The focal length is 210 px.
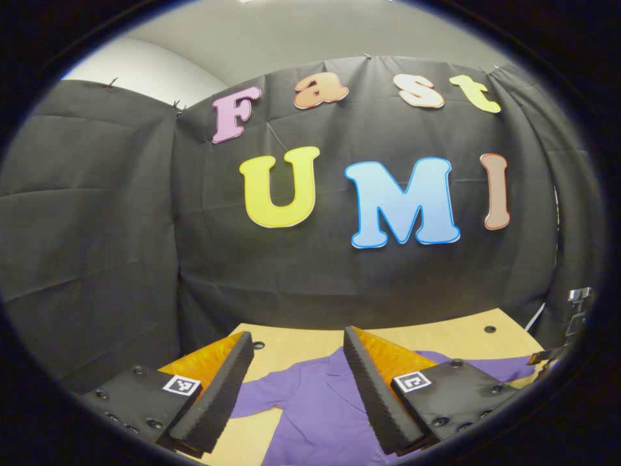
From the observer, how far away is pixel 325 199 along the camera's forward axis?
75.4 centimetres

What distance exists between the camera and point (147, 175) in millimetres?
856

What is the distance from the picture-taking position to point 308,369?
488 millimetres

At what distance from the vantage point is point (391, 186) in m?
0.67

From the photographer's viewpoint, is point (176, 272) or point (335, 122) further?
point (176, 272)

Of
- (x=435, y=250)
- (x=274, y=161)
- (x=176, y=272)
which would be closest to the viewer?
(x=435, y=250)

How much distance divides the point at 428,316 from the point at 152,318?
130.3 cm

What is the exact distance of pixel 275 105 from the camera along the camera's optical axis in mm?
835

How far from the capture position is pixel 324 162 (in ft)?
2.48

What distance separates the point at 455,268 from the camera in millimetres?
641

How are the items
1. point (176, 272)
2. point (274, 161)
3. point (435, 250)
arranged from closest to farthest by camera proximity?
1. point (435, 250)
2. point (274, 161)
3. point (176, 272)

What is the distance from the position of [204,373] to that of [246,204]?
0.86 metres

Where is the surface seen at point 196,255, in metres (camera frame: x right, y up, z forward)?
(-0.602, -0.139, 0.965)

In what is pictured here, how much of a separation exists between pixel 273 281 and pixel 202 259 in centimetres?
42.8

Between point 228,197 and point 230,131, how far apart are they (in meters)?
0.43

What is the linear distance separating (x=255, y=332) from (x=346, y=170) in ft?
2.71

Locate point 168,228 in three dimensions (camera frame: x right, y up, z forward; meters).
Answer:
(-0.826, 0.031, 0.990)

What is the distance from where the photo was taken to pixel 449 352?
43.4 cm

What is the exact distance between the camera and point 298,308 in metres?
0.80

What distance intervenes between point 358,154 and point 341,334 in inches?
30.84

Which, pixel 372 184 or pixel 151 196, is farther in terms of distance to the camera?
pixel 151 196

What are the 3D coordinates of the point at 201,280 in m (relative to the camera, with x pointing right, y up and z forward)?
(-0.581, -0.290, 0.960)

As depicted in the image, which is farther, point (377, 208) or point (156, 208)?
point (156, 208)
